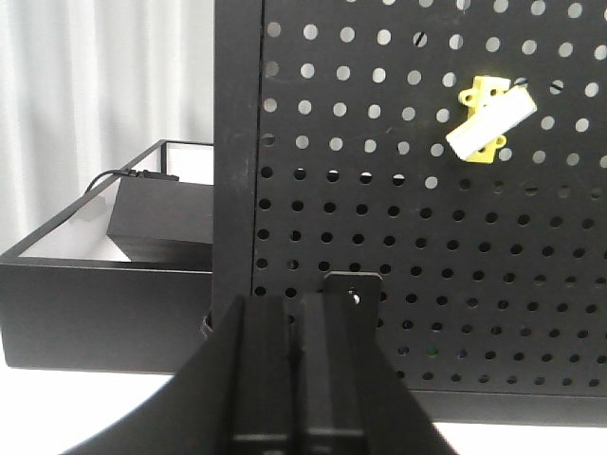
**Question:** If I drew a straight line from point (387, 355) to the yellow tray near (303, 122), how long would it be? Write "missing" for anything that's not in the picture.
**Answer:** missing

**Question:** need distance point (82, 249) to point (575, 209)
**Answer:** ~33 cm

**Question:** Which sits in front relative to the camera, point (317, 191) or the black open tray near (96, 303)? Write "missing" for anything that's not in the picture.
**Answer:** point (317, 191)

